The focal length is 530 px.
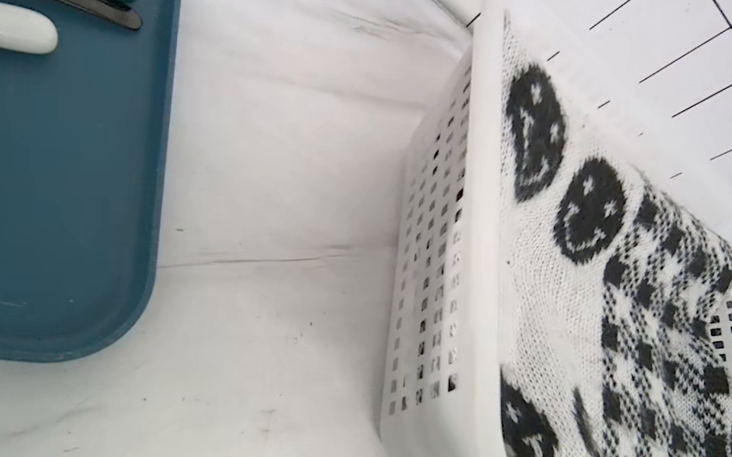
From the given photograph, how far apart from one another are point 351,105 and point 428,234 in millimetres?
118

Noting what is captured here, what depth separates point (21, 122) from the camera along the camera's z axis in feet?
0.694

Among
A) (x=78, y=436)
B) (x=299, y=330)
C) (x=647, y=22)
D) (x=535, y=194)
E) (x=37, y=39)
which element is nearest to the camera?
(x=78, y=436)

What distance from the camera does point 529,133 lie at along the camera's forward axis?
300 mm

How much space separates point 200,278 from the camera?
236 millimetres

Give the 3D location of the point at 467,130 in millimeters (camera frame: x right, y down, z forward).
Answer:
(47, -42, 257)

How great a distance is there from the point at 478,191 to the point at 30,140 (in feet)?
0.596

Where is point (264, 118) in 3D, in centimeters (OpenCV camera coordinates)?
(-5.6, -5.5, 29.3)

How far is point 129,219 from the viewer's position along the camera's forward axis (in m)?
0.224

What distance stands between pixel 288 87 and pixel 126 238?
13.4cm

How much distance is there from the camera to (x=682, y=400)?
1.199 ft

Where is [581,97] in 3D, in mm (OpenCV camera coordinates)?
(130, -73, 337)

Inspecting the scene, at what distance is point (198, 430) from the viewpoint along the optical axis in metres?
0.212

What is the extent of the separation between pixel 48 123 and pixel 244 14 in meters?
0.133

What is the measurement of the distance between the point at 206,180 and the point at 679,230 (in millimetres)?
333

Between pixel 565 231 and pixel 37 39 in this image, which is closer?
pixel 37 39

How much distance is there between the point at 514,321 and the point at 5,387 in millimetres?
229

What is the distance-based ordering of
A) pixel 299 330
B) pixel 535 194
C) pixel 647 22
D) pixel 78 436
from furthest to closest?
1. pixel 647 22
2. pixel 535 194
3. pixel 299 330
4. pixel 78 436

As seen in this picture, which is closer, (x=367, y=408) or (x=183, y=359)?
(x=183, y=359)

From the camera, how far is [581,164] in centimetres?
33.2

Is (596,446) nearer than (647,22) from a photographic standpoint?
Yes

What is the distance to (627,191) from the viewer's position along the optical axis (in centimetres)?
35.8

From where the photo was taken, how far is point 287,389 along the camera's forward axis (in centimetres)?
24.6
